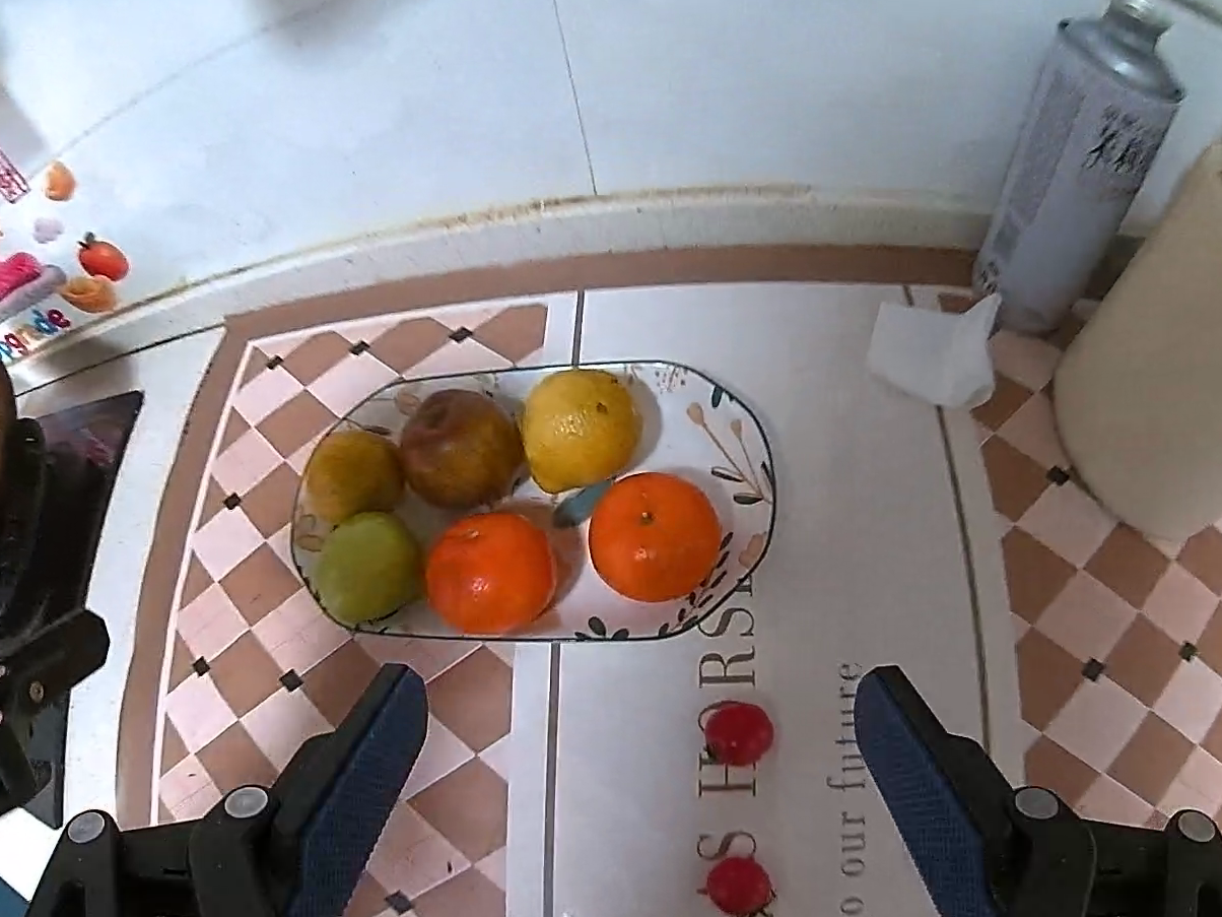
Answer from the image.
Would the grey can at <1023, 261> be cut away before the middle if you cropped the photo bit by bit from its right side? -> yes
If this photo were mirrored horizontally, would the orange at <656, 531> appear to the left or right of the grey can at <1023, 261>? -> right
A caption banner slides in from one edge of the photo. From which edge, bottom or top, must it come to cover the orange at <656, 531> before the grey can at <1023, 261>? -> bottom
